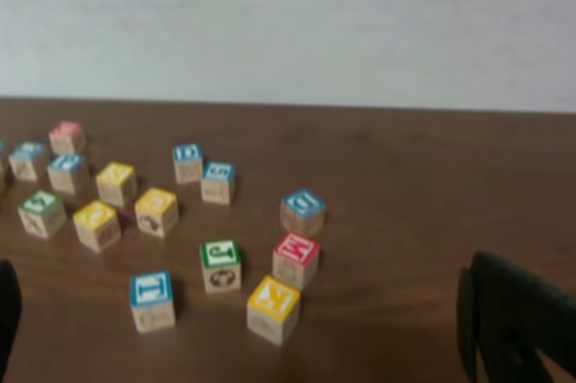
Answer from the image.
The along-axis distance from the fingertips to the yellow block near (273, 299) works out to 17.4 cm.
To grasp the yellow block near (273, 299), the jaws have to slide right.
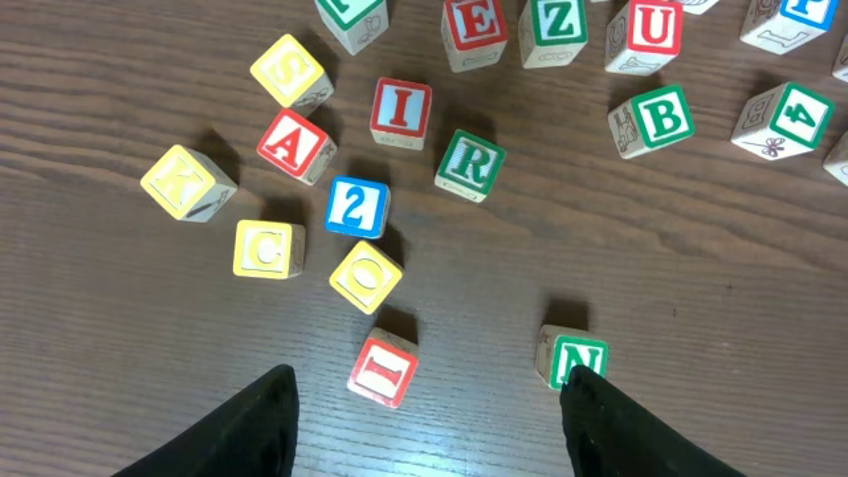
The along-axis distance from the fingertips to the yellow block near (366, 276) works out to 12.8 cm.
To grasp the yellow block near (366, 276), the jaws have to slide left.
